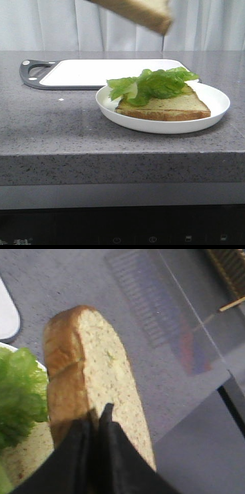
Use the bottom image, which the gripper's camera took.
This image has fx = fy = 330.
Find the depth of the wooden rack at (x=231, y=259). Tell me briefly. Roughly 129.3 centimetres.
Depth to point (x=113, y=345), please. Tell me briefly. It's about 17.4 centimetres away.
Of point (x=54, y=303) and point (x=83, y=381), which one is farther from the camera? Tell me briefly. I think point (x=54, y=303).
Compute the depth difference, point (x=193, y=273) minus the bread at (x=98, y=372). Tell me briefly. Roughly 106.3 centimetres.
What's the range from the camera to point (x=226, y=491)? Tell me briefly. Somewhere near 82.3 centimetres.
